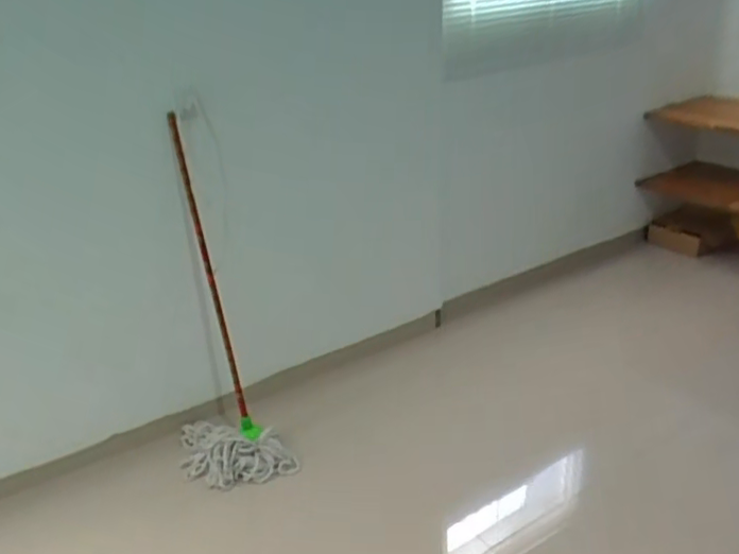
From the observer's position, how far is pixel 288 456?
1.996 m

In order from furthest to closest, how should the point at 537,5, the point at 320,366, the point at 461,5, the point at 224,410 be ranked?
the point at 320,366 > the point at 224,410 > the point at 537,5 > the point at 461,5

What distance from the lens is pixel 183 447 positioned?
207.6 cm

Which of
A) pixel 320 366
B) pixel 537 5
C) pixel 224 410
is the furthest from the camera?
pixel 320 366

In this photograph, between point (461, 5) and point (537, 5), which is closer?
point (461, 5)

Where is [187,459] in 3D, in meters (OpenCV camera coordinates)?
(-0.568, 0.568, 2.057)

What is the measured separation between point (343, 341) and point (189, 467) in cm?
82.5

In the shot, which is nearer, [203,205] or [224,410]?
[203,205]

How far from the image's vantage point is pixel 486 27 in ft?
6.009

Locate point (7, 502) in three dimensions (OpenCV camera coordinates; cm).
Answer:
(-107.3, 67.0, 193.1)

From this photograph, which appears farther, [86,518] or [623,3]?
[623,3]

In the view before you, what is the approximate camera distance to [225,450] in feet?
6.502

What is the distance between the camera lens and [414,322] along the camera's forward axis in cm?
271.9

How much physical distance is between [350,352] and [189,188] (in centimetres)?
103.7

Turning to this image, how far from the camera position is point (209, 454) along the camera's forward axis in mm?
1992

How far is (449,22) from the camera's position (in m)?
1.767

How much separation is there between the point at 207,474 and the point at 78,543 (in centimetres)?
54.7

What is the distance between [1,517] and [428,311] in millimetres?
1679

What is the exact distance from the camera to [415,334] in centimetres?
273.9

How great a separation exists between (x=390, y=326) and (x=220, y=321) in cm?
80.8

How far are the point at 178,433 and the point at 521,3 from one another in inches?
64.09

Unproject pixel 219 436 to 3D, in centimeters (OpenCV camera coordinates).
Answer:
(-46.0, 48.9, 202.1)

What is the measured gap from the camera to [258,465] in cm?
199.0
